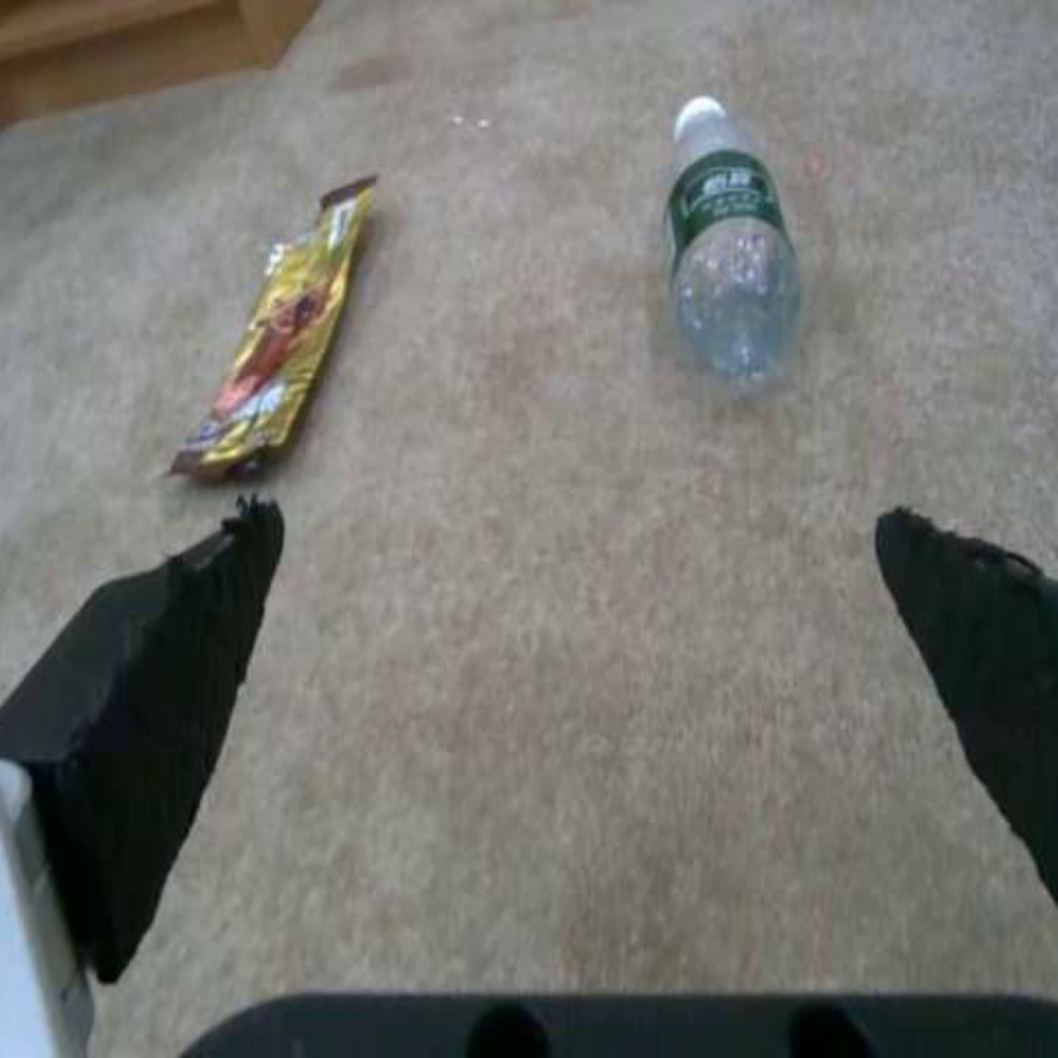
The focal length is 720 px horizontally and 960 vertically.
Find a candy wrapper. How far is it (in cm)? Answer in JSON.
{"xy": [278, 341], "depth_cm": 46.0}
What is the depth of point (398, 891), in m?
0.260
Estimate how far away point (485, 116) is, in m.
0.578
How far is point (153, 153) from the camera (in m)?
0.707
